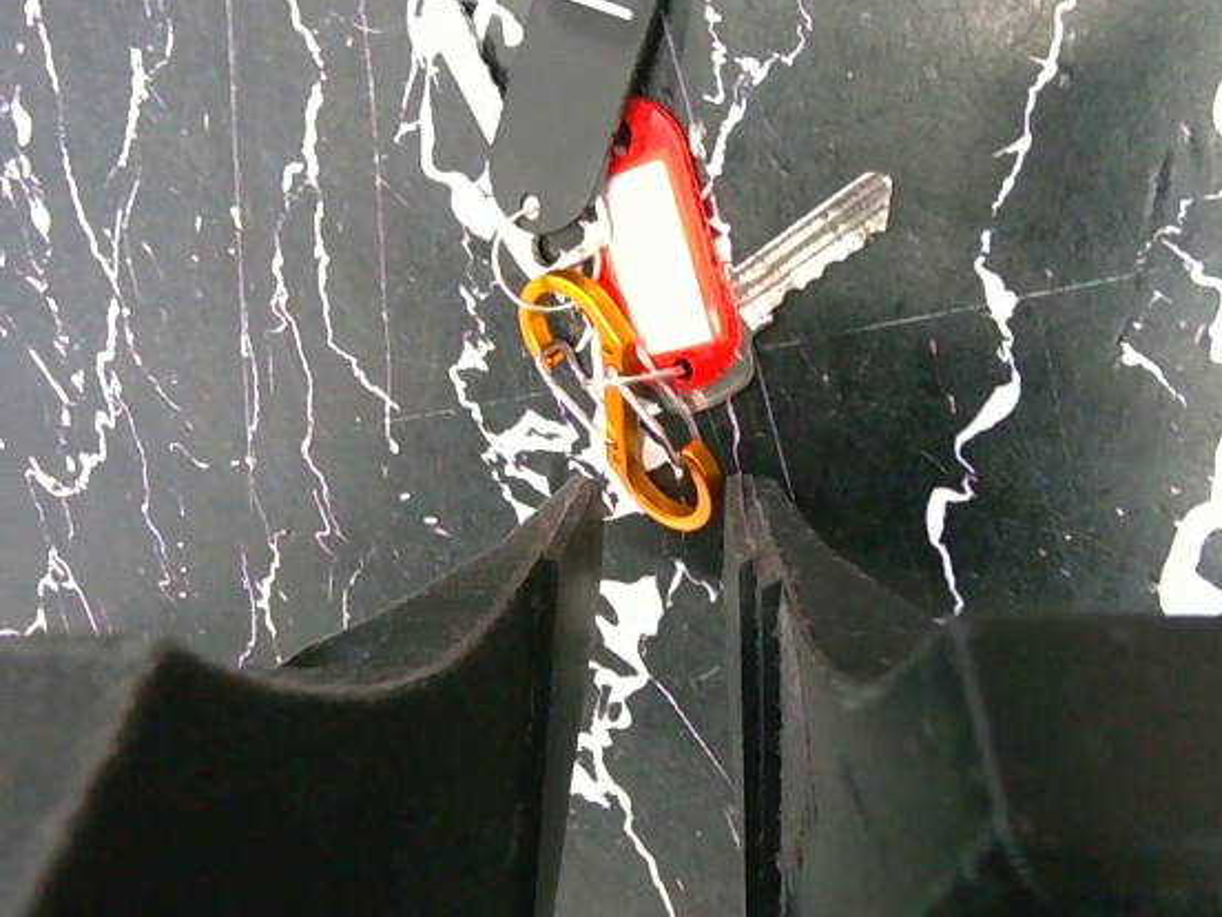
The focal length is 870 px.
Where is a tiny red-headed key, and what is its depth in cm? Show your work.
Pixel: (660, 273)
Opposite edges: (623, 135), (697, 390)
Size in pixels = sqrt((697 - 623)^2 + (390 - 135)^2) = 266 px
True size: about 4.3 cm
Distance from the camera = focal length * true size / size in pixels = 870 * 4.3 / 266 = 14.1 cm
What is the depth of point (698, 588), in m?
0.16
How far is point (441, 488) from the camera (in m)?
0.18
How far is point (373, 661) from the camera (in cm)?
7.6
